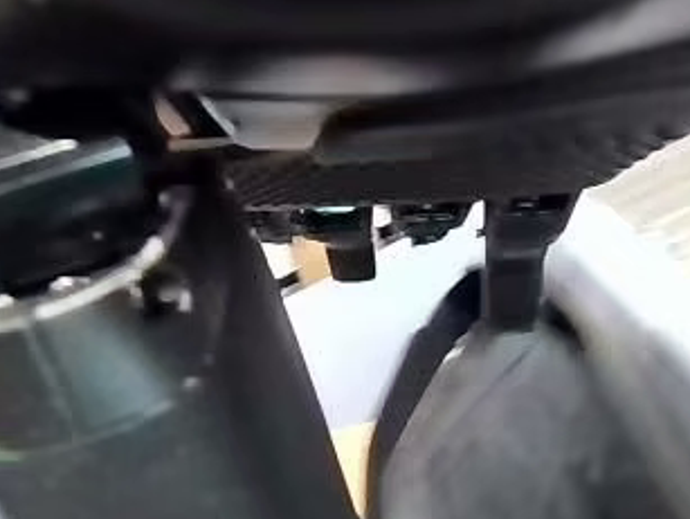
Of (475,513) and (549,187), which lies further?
(475,513)

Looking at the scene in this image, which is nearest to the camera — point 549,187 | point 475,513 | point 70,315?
point 70,315

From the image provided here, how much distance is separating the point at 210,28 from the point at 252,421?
0.113ft

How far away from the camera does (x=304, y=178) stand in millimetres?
72

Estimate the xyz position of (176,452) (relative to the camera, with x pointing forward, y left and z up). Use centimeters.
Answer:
(6.1, 1.6, -1.8)

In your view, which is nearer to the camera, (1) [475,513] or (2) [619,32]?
(2) [619,32]

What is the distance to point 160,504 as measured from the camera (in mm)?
62

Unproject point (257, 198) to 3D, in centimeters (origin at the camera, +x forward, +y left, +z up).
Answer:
(7.4, 0.9, 0.6)

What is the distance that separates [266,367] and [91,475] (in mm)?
19

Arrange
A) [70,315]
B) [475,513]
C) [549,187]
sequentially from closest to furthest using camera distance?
[70,315], [549,187], [475,513]

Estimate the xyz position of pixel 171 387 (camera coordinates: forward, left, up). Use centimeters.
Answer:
(6.0, 1.5, -1.1)

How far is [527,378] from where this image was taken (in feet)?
0.649

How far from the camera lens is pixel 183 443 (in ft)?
0.200

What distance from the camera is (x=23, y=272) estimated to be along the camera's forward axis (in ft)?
0.198

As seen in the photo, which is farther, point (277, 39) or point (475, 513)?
point (475, 513)

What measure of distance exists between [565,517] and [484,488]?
1.09 inches

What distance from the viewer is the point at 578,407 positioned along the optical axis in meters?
0.183

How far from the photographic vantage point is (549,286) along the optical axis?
21.1 cm

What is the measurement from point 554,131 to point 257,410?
0.038m

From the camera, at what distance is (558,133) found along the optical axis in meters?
0.065

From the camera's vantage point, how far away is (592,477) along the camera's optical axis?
16.7 cm

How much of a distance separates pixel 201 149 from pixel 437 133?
22 mm

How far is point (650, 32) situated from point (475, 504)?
6.07 inches
